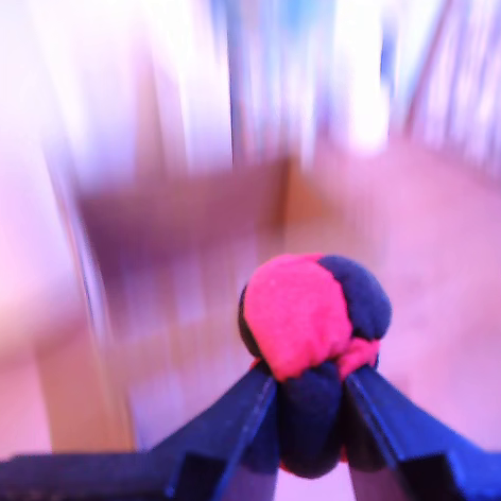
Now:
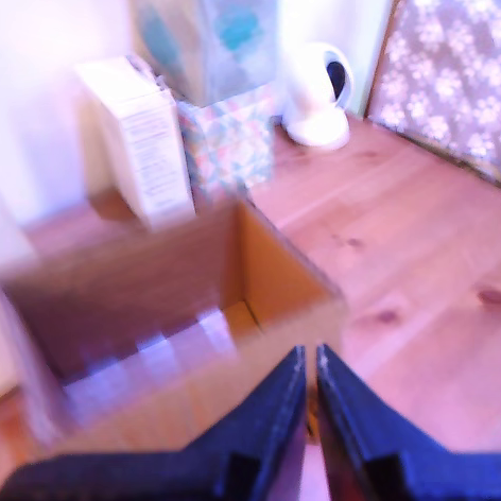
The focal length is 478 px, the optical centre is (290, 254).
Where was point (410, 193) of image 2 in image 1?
[443, 203]
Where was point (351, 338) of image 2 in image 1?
hidden
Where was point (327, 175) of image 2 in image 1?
[363, 180]
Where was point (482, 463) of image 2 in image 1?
on the gripper
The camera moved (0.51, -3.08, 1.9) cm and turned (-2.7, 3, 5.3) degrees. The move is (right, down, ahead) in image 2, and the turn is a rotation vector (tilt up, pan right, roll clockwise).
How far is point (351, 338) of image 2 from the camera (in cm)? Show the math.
Match in image 1: hidden, so can't triangulate
Depth: about 40.1 cm
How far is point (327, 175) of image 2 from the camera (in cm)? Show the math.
Match in image 1: (363, 180)
Lens distortion: small
With the camera's turn undone = (363, 180) rotated by (2.7, -3, -5.3) degrees = (330, 152)
Parallax in y = 152 - 175 = -23 px
Pixels from centre = 152 - 254 = -102 px
Depth = (focal length * move down - pixels from centre * move ahead) / parallax = (478 * (-3.08) - (-102) * 1.9) / (-23) = (-1472.24 - (-193.8)) / (-23) = -1278.44 / (-23) = 55.6 cm
